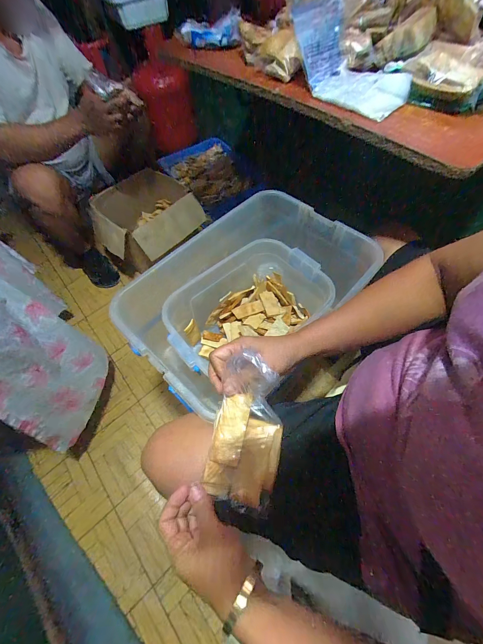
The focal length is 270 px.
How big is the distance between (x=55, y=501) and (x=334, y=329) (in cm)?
96.5

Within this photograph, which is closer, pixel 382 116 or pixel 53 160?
pixel 382 116

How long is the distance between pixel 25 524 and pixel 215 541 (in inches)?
32.54

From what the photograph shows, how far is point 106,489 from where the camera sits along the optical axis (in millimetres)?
793

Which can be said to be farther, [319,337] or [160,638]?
[160,638]

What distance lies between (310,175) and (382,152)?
17.2 centimetres

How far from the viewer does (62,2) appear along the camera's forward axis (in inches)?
31.95

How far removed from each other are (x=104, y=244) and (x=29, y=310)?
0.467 metres

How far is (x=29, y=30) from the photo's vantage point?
74.7 cm

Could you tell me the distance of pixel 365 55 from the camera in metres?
0.486

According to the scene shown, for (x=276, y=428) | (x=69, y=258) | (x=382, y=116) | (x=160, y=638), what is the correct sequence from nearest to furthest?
(x=276, y=428), (x=382, y=116), (x=160, y=638), (x=69, y=258)

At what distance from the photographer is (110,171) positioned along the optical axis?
1.058 m

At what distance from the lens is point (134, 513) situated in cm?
77.1

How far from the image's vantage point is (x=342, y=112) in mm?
438

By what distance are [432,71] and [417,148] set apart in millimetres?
138

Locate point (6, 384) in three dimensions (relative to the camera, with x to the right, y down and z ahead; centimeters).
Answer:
(-45.0, 11.9, 50.7)

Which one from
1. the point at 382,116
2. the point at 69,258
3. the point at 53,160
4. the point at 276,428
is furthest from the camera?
the point at 69,258

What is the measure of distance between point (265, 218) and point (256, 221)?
0.080 ft

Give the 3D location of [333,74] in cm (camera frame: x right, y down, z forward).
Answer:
(16.1, -43.2, 46.4)

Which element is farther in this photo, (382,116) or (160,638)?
(160,638)

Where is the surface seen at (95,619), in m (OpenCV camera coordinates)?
(-0.384, 0.783, 0.697)

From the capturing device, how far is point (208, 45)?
590 mm

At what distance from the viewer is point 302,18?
1.410ft
